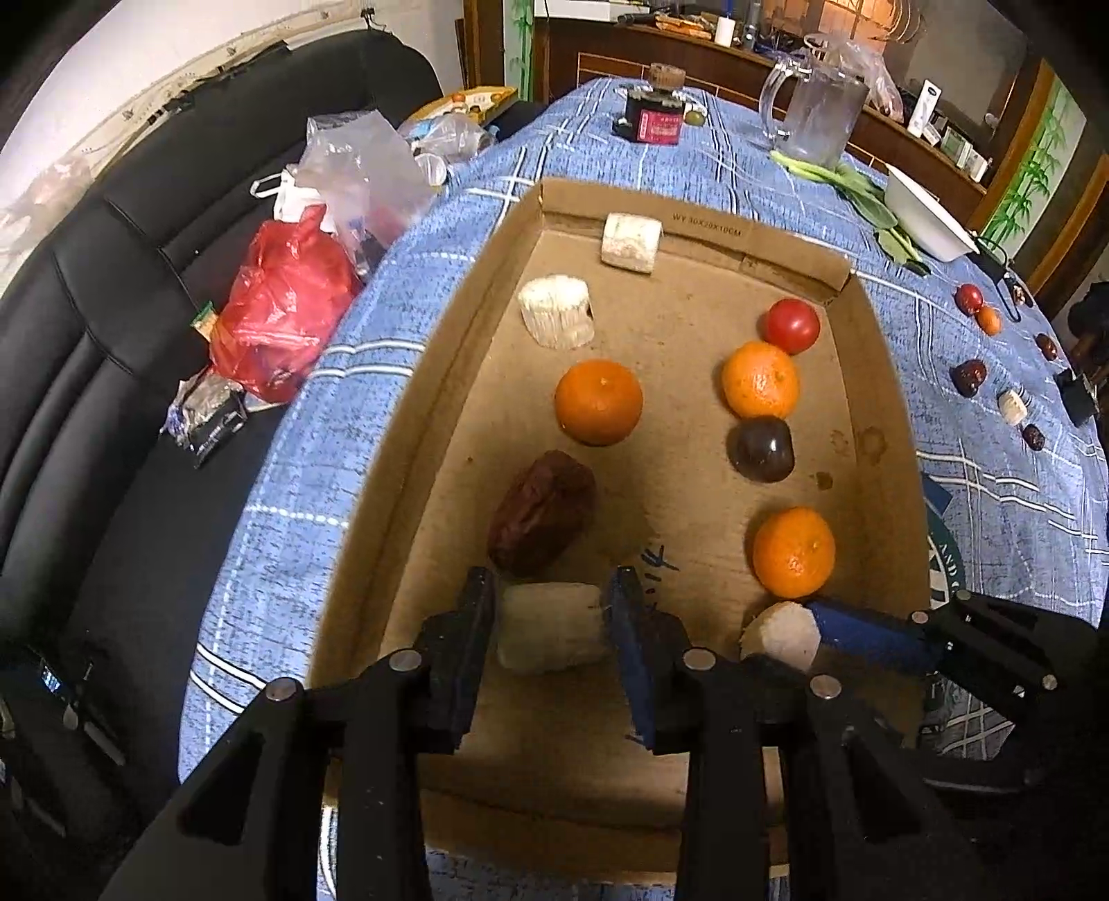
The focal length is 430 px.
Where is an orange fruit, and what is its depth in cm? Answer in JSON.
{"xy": [598, 396], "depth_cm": 15.0}
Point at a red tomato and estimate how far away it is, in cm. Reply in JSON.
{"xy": [791, 324], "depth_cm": 18.2}
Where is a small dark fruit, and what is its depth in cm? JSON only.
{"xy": [760, 445], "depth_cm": 15.0}
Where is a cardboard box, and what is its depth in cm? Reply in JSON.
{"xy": [548, 786], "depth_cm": 11.3}
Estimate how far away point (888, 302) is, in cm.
22.1
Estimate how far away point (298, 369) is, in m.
0.490
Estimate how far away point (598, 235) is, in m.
0.231
